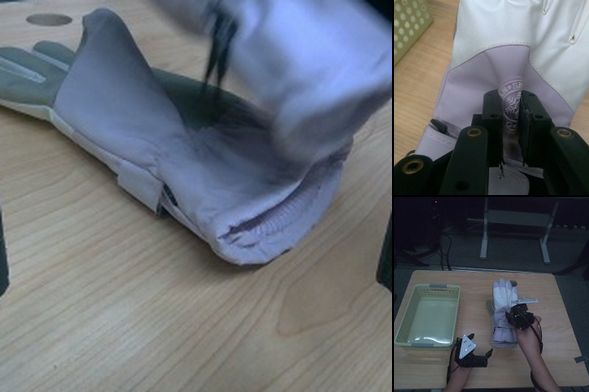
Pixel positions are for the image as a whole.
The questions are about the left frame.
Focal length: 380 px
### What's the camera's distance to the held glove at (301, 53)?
Approx. 6.0 inches

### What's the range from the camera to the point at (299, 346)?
Approx. 5.7 inches

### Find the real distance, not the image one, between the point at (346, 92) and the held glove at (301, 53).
Approx. 0.9 inches

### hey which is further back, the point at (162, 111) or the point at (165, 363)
The point at (162, 111)

